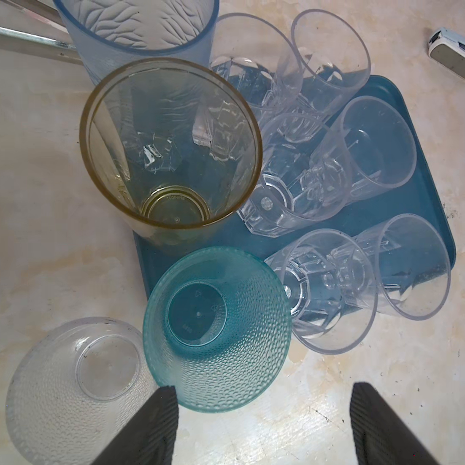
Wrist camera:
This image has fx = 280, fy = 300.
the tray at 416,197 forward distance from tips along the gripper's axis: 0.307 meters
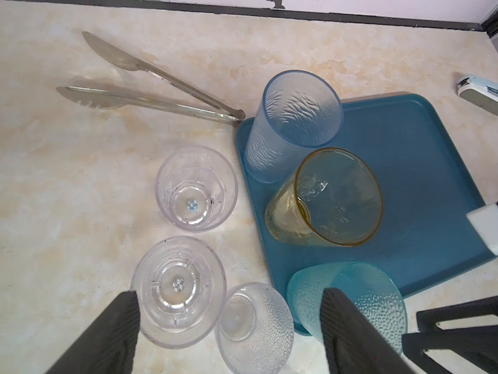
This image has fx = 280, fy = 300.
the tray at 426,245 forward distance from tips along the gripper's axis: 0.237 meters
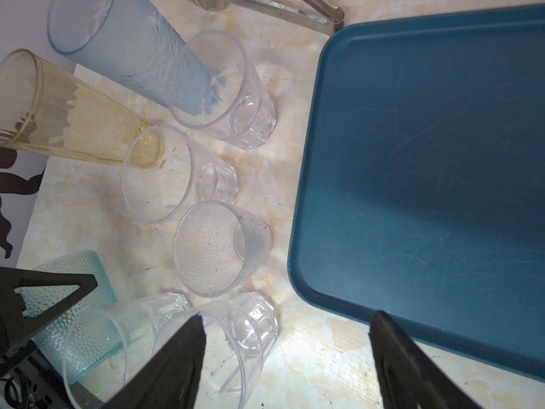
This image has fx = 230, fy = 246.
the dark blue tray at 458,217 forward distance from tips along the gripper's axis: 0.108 meters
